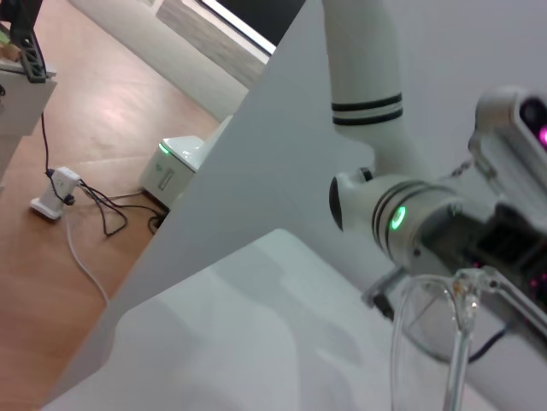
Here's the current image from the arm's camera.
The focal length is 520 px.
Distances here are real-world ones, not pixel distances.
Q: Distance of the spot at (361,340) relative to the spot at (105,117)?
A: 231.8 centimetres
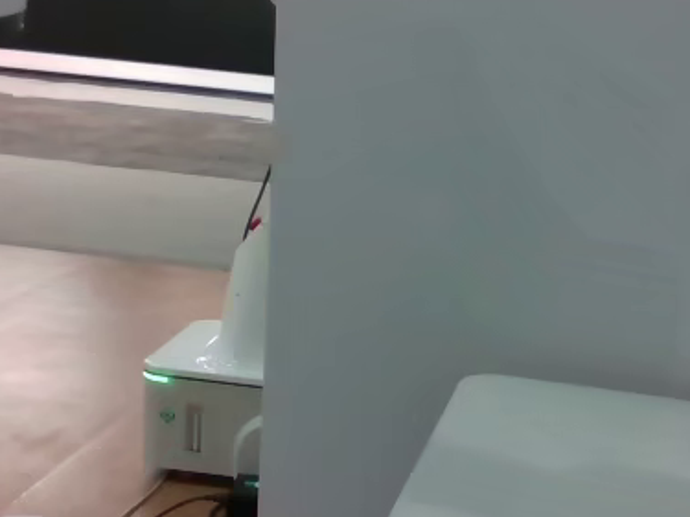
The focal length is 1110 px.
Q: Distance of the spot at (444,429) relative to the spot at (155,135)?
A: 499.0 centimetres
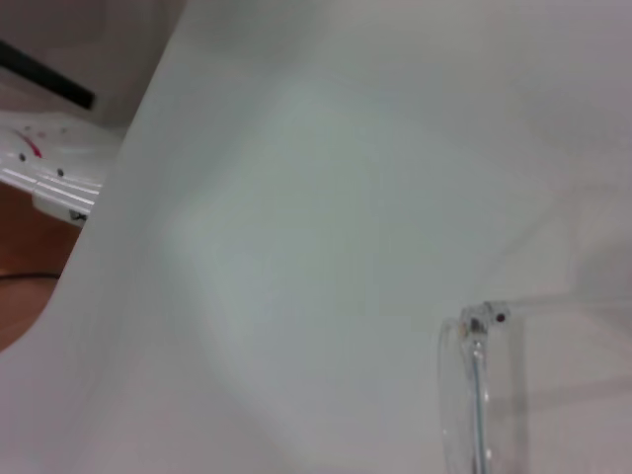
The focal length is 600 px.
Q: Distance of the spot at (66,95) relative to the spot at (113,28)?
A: 9.6 centimetres
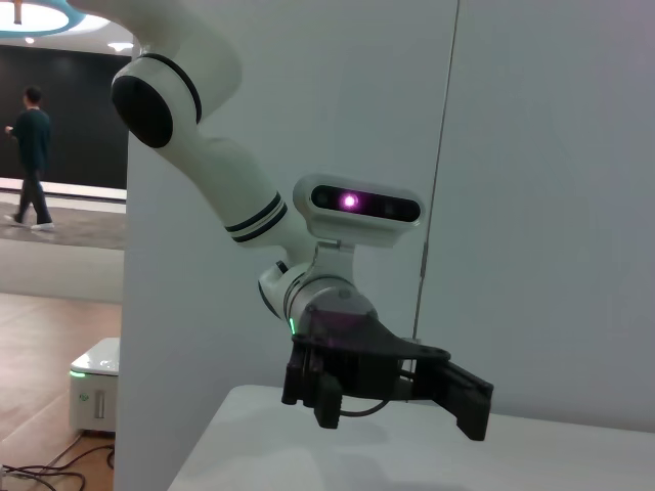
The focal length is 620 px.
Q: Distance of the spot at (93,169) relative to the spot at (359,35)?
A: 546.3 centimetres
